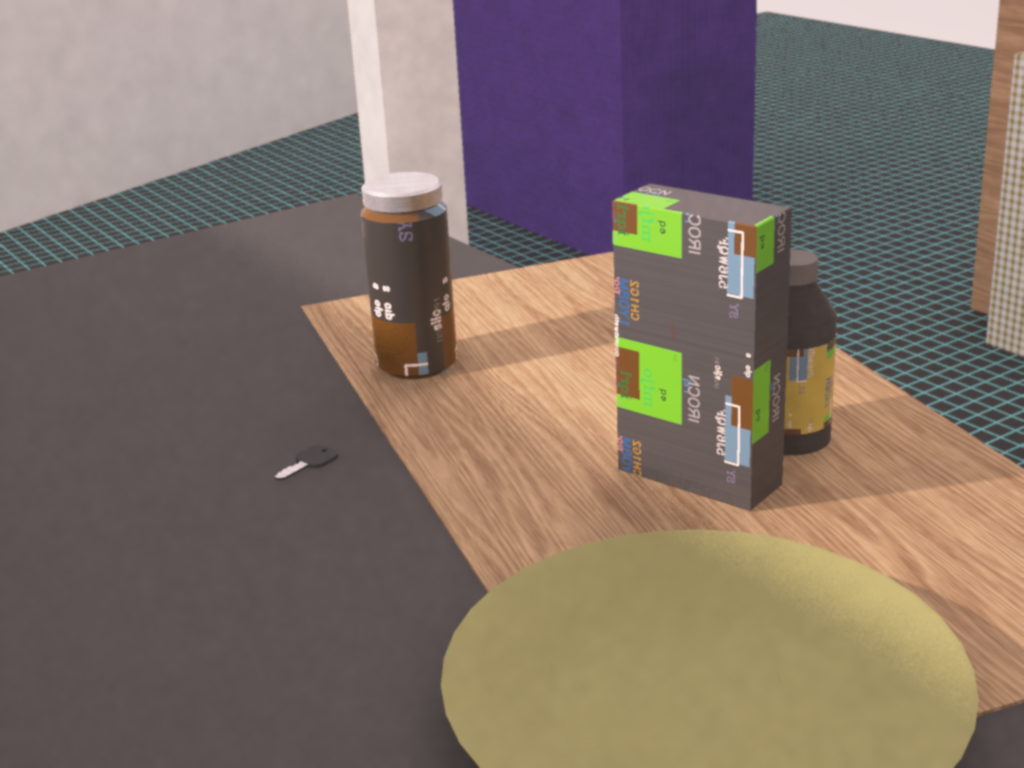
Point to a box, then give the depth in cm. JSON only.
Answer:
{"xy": [701, 341], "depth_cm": 80.8}

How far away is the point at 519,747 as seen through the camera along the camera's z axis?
62.7 cm

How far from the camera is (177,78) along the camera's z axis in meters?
4.702

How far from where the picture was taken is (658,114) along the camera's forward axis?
3.588 metres

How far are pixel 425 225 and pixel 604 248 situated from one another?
2793mm

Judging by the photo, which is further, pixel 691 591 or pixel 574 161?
pixel 574 161

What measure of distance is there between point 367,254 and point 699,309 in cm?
29.4

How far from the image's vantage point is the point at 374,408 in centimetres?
98.8

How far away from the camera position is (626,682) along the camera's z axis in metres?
0.681

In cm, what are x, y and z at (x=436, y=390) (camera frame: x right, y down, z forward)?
(-5.4, 0.5, 101.0)

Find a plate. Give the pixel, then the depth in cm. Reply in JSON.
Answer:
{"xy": [706, 661], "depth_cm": 69.4}

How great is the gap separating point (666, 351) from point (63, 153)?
155.07 inches

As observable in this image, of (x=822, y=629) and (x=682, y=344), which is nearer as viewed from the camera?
(x=822, y=629)

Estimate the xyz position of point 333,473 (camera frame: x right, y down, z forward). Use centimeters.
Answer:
(-11.6, 5.8, 90.6)

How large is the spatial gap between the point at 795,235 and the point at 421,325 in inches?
118.94

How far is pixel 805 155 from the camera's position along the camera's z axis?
4.595 metres

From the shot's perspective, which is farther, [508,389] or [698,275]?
[508,389]

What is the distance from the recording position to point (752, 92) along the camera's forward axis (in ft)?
12.299

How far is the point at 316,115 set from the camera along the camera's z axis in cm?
527.2
